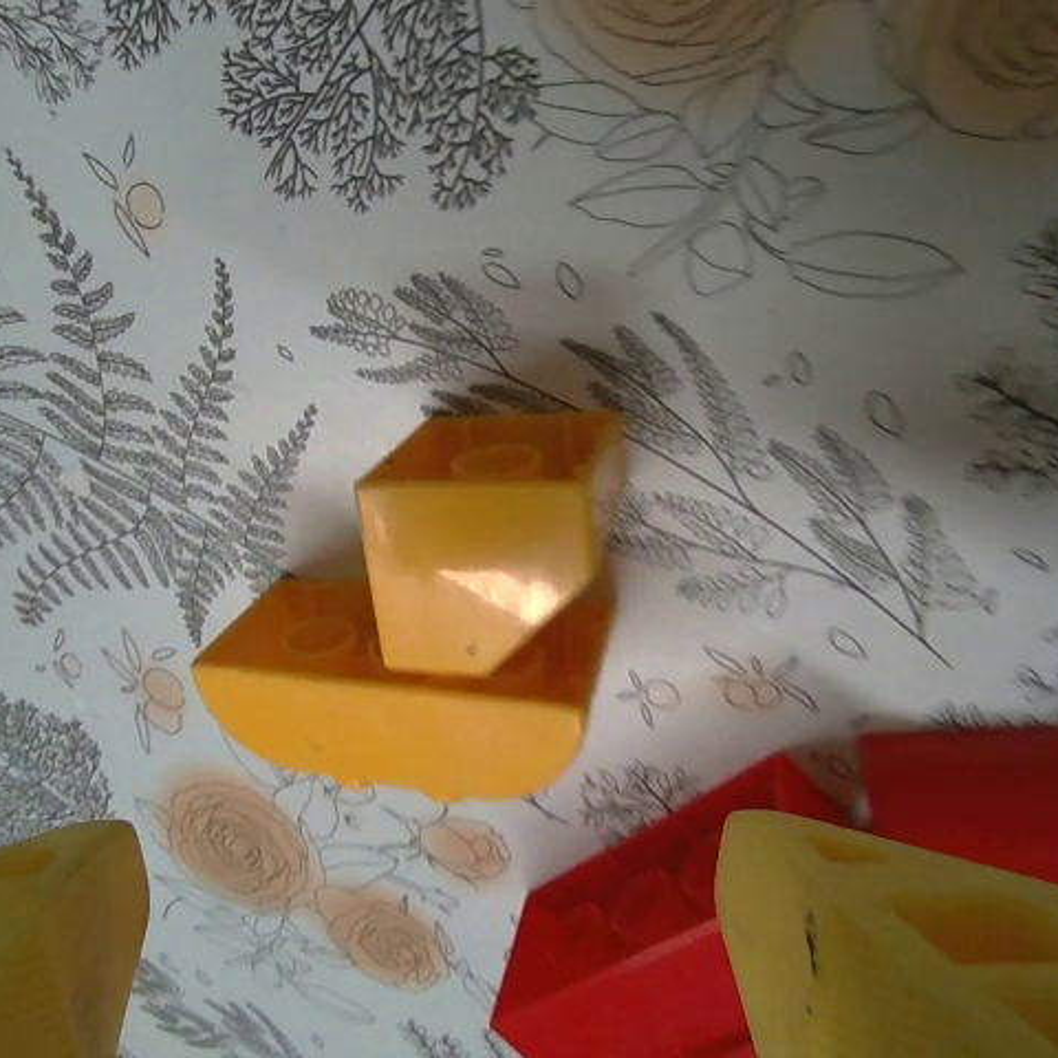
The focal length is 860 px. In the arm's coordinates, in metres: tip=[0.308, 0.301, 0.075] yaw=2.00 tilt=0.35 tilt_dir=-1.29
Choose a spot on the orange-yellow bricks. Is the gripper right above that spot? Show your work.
Orange-yellow bricks: pixel (437, 640)
Spot straight below the gripper: (502, 701)
Error right in the image ≈ -0.009 m
Error up in the image ≈ 0.009 m
Image right, in the arm's axes = (cos(yaw), sin(yaw)) = (cos(2.00), sin(2.00)) = (-0.416, 0.909)
Image up, in the arm's axes = (-sin(yaw), cos(yaw)) = (-0.909, -0.416)
Move = error right * image right + error up * image up = -0.009 * (-0.416, 0.909) + 0.009 * (-0.909, -0.416) = (-0.004, -0.012) m
Goal = tip + move = (0.308, 0.301) + (-0.004, -0.012) = (0.304, 0.289) m
Distance to move = sqrt((-0.004)^2 + (-0.012)^2) = 0.013 m
Lined up (within 0.02 m)? 0.013 < 0.02, so yes
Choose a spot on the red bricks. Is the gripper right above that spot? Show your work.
Red bricks: pixel (644, 935)
Spot straight below the gripper: (502, 701)
Error right in the image ≈ 0.023 m
Error up in the image ≈ -0.044 m
Image right, in the arm's axes = (cos(yaw), sin(yaw)) = (cos(2.00), sin(2.00)) = (-0.416, 0.909)
Image up, in the arm's axes = (-sin(yaw), cos(yaw)) = (-0.909, -0.416)
Move = error right * image right + error up * image up = 0.023 * (-0.416, 0.909) + (-0.044) * (-0.909, -0.416) = (0.030, 0.039) m
Goal = tip + move = (0.308, 0.301) + (0.030, 0.039) = (0.338, 0.340) m
Distance to move = sqrt(0.030^2 + 0.039^2) = 0.049 m
Lined up (within 0.02 m)? 0.049 >= 0.02, so no
